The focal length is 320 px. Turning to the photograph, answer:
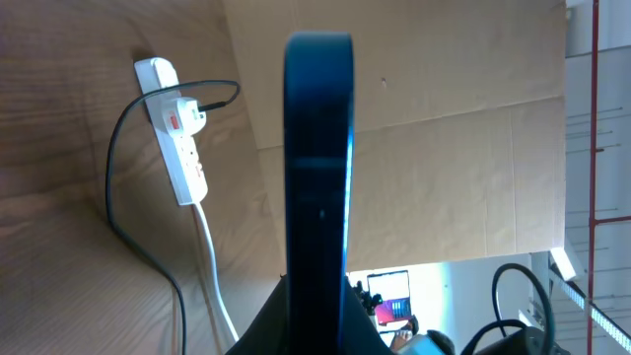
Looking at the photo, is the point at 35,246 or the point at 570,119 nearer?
the point at 35,246

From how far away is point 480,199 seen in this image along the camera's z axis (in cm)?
86.7

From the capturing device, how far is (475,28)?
74.8cm

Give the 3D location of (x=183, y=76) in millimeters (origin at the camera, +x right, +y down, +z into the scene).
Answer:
(-233, -176, 553)

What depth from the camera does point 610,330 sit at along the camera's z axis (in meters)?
3.125

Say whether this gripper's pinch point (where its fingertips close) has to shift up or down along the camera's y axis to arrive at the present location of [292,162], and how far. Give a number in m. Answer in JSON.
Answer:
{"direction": "up", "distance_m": 0.036}

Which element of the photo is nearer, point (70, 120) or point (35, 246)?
point (35, 246)

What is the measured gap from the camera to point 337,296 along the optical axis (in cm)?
6.1

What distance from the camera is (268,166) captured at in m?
0.920

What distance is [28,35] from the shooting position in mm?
280

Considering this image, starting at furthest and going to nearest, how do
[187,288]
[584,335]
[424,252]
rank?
[584,335] > [424,252] > [187,288]

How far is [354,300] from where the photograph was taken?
0.074 m

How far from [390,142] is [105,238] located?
0.685 meters

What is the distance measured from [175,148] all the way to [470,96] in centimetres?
69.8

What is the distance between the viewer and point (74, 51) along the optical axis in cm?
32.6

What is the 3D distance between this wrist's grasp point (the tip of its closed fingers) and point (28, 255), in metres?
0.278

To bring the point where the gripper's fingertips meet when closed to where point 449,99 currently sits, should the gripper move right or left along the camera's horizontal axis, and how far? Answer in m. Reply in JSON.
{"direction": "right", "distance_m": 0.331}

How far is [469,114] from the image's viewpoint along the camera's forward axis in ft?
2.652

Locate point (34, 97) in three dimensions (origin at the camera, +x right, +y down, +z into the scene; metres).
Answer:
(-0.247, -0.070, 0.276)

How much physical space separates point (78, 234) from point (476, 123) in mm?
836

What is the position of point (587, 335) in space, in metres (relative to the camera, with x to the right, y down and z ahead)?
(2.832, 1.663, 3.338)

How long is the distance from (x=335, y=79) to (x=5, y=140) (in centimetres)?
31.6

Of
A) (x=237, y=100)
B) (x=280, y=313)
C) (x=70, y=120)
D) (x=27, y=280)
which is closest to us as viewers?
(x=280, y=313)

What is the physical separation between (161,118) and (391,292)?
2761mm

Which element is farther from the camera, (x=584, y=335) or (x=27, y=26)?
(x=584, y=335)

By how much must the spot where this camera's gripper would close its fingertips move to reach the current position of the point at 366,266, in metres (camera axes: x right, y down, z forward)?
(0.147, 0.235, 0.875)

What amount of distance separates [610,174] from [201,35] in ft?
12.223
